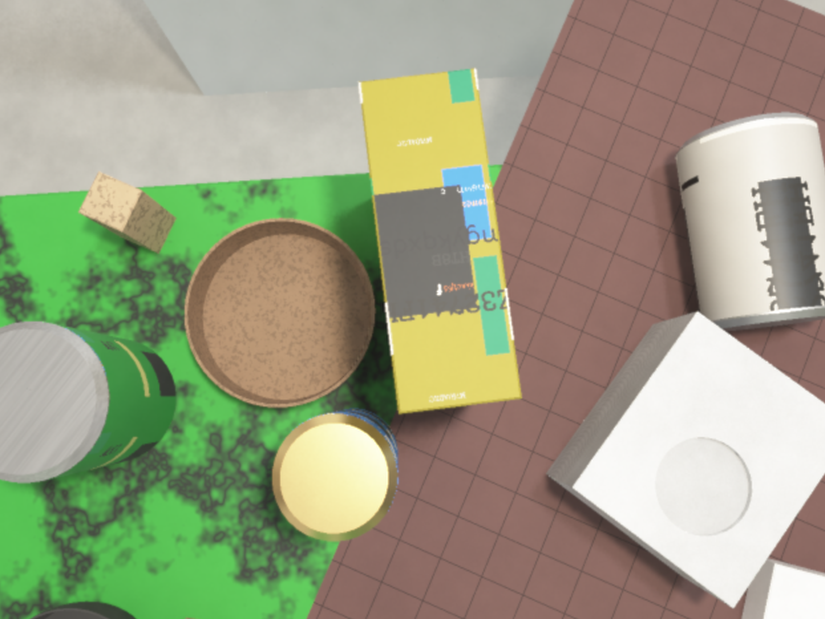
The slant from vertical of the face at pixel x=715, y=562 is 90 degrees.
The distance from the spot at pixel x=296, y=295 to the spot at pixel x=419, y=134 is 7in.
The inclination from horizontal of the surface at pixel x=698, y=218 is 80 degrees.
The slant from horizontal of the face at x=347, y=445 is 0 degrees.
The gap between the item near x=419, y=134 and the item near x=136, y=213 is 5in.
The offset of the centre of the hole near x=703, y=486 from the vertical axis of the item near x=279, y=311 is 10in.
